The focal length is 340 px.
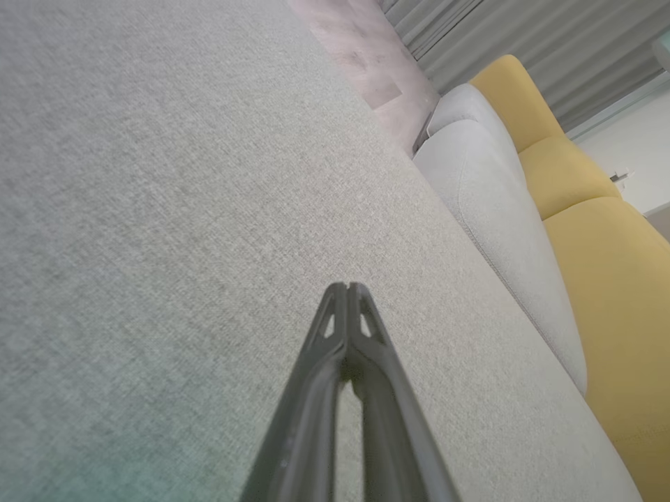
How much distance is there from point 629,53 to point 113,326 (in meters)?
3.93

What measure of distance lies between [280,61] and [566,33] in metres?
3.58

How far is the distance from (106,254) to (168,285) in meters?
0.02

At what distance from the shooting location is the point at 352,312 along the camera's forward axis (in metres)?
0.09

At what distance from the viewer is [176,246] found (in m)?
0.13

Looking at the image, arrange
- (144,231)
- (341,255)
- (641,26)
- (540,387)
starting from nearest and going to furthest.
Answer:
(144,231) → (341,255) → (540,387) → (641,26)

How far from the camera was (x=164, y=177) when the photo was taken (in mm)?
140

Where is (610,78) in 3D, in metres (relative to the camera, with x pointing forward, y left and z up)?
(2.794, -2.327, 1.467)

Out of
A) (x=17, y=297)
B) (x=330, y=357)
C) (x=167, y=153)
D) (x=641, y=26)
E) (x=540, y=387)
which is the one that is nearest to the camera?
(x=330, y=357)

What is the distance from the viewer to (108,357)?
0.10m

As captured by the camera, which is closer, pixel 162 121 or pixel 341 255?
pixel 162 121

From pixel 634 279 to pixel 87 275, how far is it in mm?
1260

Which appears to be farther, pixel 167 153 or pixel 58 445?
pixel 167 153

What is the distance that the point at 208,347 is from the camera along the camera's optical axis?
0.399ft

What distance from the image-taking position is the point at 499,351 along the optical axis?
0.28 meters

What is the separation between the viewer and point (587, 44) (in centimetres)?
274.6

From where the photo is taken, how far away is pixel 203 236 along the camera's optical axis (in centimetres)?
14.0

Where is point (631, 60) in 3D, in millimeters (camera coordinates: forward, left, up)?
(2691, -2434, 1577)

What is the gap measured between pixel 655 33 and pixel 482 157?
9.954ft

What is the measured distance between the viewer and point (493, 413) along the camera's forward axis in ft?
0.74

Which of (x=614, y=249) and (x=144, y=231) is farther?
(x=614, y=249)

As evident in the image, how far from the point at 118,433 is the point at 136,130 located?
4.47 inches

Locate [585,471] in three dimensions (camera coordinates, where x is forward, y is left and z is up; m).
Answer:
(0.294, -0.235, -0.207)
